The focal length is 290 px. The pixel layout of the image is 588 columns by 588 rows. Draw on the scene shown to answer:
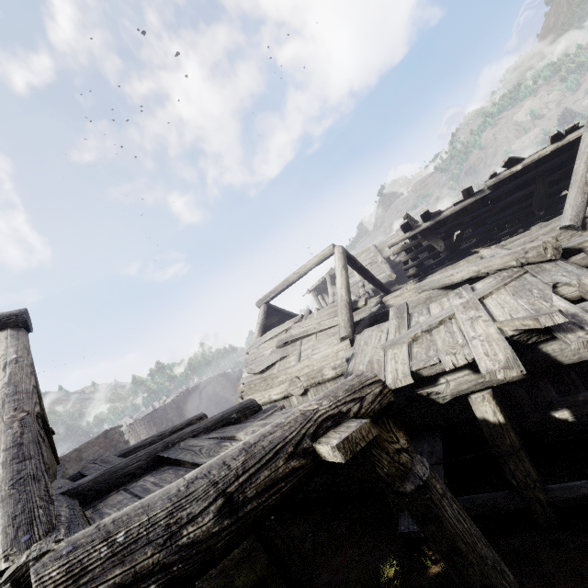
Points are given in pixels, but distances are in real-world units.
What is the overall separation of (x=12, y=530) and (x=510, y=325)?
5579 mm

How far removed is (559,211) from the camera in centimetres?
1245

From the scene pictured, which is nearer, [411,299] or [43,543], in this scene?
[43,543]

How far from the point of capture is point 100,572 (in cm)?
120

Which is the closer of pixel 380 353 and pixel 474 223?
pixel 380 353

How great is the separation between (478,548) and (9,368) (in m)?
5.06

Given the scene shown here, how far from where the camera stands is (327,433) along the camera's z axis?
2076 millimetres

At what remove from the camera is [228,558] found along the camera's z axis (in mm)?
7898

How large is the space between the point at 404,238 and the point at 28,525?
12671 millimetres

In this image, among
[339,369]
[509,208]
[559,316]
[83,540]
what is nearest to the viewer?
[83,540]

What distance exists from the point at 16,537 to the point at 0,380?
252cm

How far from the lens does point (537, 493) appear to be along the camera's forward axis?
4781 mm

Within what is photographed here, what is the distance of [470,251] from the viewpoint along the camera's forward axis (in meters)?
13.9

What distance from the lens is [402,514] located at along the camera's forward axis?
5785mm

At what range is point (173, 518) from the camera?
55.7 inches

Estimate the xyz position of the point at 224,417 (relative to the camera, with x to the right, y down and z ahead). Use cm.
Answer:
(-93, 166, 394)

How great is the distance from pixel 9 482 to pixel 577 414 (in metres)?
8.98

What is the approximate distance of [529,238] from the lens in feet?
31.3

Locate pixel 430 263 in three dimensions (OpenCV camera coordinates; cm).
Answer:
(654, -148, 1410)

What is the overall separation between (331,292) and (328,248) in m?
11.4

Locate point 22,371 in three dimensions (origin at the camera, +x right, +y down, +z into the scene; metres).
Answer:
(-3.12, 0.89, 3.38)

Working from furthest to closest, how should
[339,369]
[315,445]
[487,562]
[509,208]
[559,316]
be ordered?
[509,208]
[339,369]
[559,316]
[487,562]
[315,445]

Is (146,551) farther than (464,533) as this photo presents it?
No
